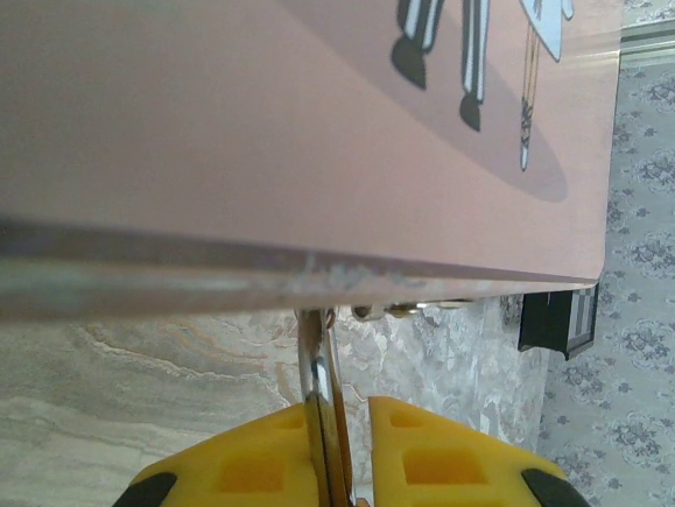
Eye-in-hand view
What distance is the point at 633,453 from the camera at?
56 centimetres
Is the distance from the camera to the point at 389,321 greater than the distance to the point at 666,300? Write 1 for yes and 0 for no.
0
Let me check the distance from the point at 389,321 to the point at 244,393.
9 centimetres
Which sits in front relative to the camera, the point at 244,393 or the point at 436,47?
the point at 436,47
